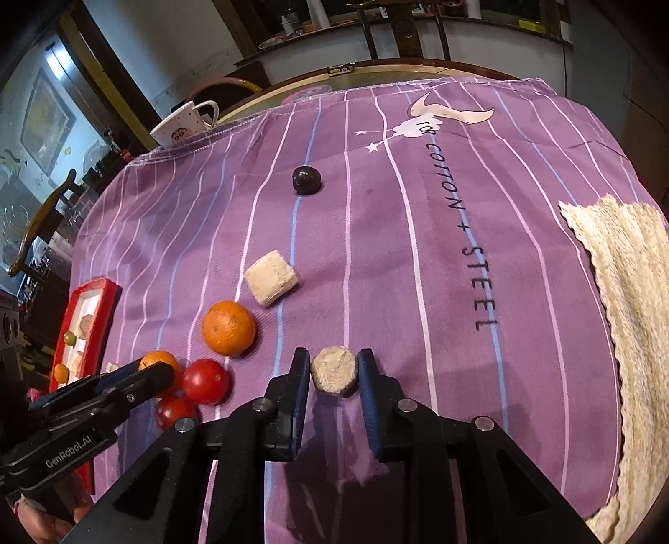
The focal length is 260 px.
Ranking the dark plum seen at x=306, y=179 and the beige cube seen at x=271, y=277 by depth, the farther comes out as the dark plum.
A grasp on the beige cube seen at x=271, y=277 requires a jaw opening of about 0.030 m.
